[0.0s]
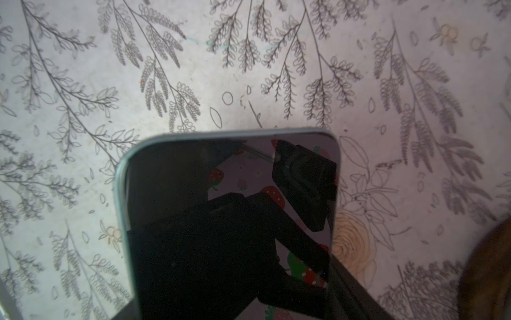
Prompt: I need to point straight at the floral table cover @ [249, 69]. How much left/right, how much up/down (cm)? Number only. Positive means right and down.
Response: 0.0, -8.3

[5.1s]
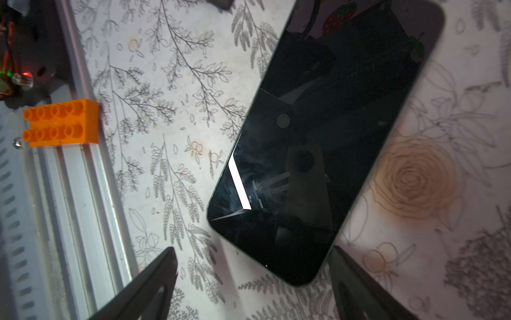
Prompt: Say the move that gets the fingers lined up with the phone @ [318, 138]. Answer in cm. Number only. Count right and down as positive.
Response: 3.8, -5.1

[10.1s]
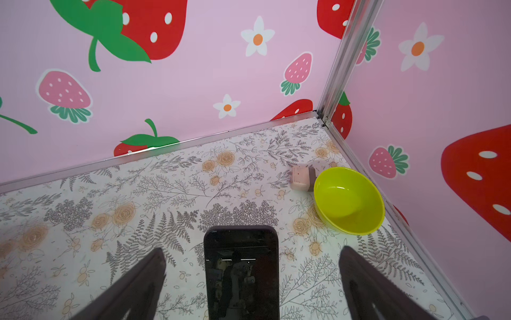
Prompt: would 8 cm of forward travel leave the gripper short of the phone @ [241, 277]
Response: no

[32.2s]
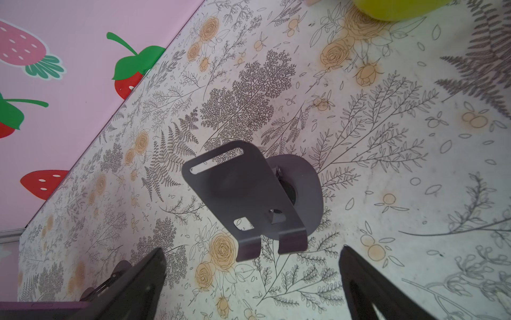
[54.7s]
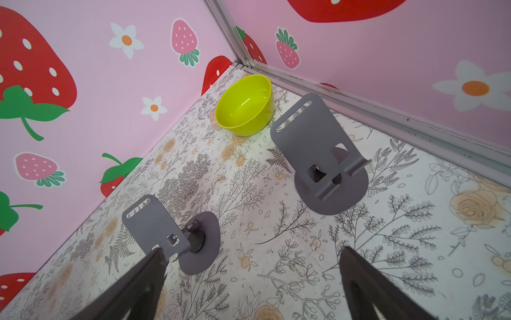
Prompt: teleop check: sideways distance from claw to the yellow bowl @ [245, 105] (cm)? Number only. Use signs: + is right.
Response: -1.0

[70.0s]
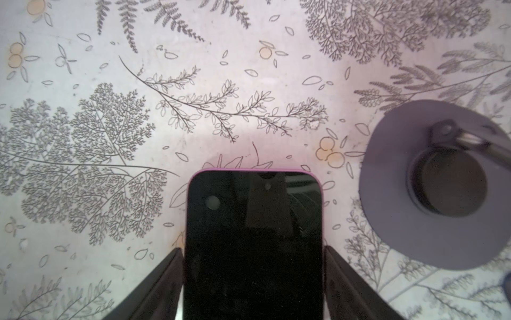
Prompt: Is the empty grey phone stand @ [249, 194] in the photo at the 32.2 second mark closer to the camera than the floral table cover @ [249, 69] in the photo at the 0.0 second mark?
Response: no

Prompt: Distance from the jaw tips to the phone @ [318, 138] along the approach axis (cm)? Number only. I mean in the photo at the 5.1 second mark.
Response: 3.0

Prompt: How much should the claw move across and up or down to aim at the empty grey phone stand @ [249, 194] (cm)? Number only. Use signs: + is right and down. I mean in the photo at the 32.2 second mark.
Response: -0.1, -1.3

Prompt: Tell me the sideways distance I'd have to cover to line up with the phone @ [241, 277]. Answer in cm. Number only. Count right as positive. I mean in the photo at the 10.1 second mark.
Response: -0.9

